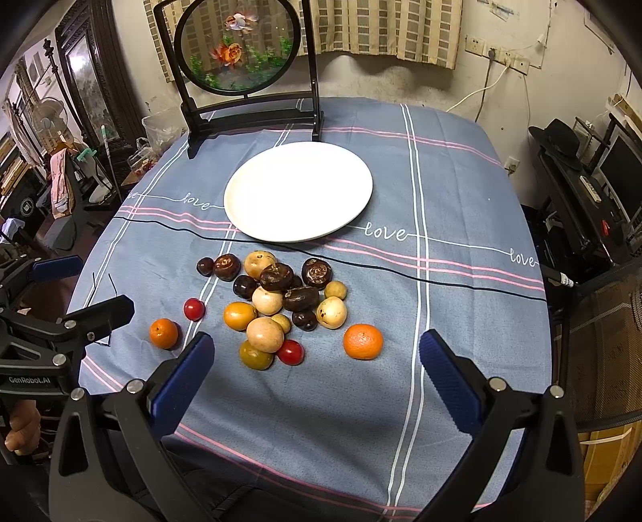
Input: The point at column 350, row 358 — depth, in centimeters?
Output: Approximately 28.0 cm.
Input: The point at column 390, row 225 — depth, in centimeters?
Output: Approximately 37.4 cm.
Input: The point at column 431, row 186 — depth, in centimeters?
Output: Approximately 40.5 cm.
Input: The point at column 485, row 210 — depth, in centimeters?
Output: Approximately 36.5 cm.
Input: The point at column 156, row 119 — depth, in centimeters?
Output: Approximately 89.1 cm.
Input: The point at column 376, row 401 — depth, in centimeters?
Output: Approximately 24.7 cm.
